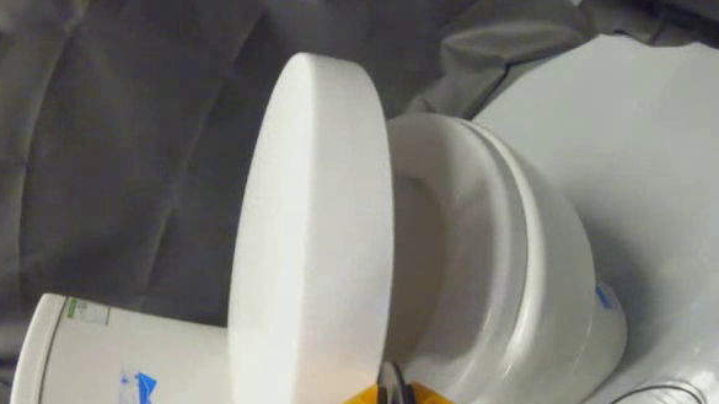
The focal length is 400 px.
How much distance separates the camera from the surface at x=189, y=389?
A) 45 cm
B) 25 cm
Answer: A
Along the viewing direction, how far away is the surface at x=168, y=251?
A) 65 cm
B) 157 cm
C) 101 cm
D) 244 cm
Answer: C
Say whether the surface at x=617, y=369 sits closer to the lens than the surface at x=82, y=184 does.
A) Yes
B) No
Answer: A
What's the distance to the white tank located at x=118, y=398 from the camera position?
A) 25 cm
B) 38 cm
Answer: B
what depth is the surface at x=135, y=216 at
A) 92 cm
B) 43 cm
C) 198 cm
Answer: A
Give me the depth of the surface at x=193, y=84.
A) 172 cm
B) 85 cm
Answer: B
